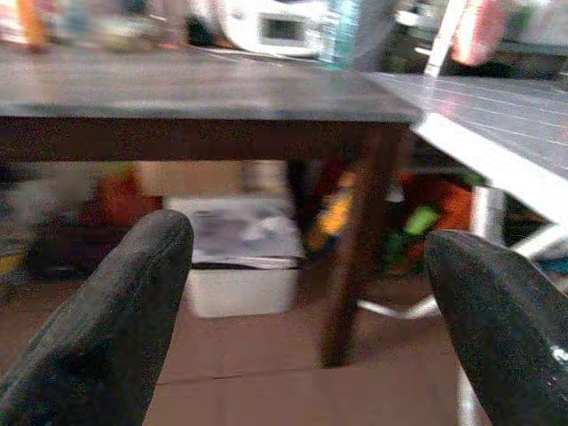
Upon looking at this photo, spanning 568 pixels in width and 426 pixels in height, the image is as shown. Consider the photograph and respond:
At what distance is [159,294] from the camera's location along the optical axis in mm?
76

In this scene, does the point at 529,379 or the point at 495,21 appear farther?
the point at 495,21

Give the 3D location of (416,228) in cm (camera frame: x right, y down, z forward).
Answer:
(39.6, 4.8, 110.3)

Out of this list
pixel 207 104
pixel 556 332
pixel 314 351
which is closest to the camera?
pixel 556 332

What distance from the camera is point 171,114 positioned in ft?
1.64

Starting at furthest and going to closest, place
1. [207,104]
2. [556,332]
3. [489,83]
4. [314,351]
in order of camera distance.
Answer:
1. [314,351]
2. [489,83]
3. [207,104]
4. [556,332]

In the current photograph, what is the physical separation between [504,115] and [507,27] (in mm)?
501

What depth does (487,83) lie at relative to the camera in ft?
2.64

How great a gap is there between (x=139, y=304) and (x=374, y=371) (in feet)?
3.32

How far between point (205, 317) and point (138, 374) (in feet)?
3.45

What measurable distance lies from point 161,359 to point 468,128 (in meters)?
0.55

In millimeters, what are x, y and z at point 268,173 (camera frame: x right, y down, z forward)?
(-59, -124, 1136)

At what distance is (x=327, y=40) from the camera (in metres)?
0.80

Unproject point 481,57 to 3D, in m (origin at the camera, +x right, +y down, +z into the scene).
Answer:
(0.454, -0.364, 0.838)

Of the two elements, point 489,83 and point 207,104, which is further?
point 489,83

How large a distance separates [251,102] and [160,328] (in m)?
0.50

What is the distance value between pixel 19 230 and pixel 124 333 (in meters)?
1.20

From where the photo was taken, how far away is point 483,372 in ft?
0.25

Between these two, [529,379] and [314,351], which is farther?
[314,351]

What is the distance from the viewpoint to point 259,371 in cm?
93.3

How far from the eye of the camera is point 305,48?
85.7cm

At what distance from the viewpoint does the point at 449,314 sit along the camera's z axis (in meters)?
0.09

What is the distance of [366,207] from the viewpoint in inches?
27.17
